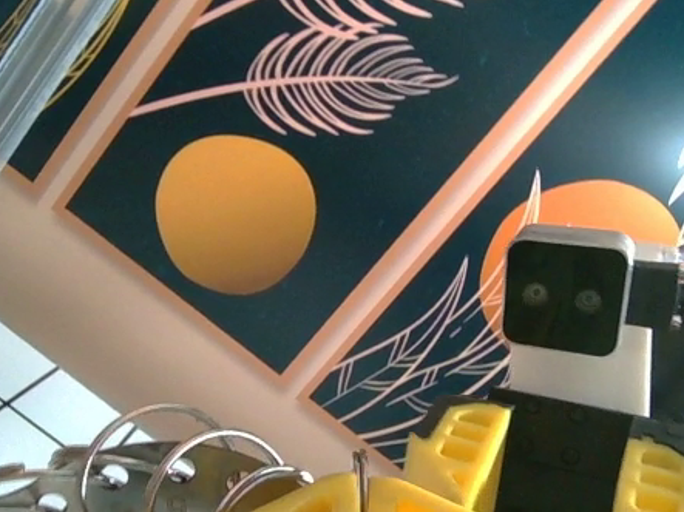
What depth does the camera see pixel x=348, y=28 at? Answer: 64.2 centimeters
How far away from the viewer does pixel x=366, y=383 sit? Answer: 71.0 centimeters
Roughly how far is pixel x=14, y=264 from pixel x=19, y=80 in the actual scene? Answer: 20.3 centimeters
What's the distance from my viewpoint to pixel x=636, y=431? Answer: 19.3 centimeters
I'd like the distance from the camera to pixel x=14, y=264. Answer: 69.8 centimeters
How far is pixel x=261, y=34 from pixel x=348, y=28? Answer: 9.0 centimeters
At what distance from the camera does pixel x=261, y=34 appear? Answer: 64.7 centimeters
